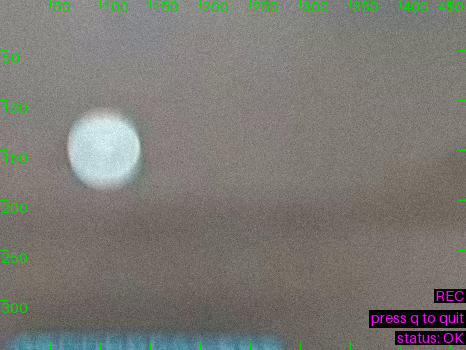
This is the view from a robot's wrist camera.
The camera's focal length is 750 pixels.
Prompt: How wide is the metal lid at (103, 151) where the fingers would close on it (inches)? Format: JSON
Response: {"answer_in": 2.4}

